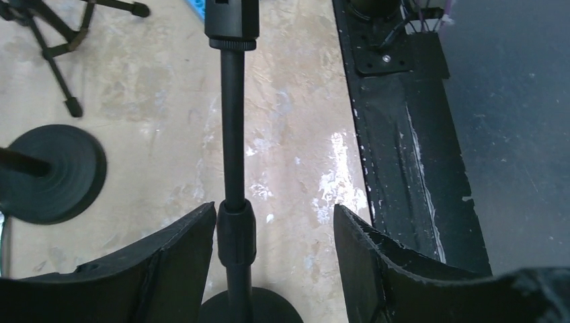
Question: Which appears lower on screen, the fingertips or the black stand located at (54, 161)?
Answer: the fingertips

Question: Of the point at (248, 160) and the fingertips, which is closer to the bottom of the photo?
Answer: the fingertips

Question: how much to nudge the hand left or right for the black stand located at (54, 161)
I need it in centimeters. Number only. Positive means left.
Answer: +24.2

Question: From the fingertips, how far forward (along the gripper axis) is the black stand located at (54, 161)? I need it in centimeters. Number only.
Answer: 12.4

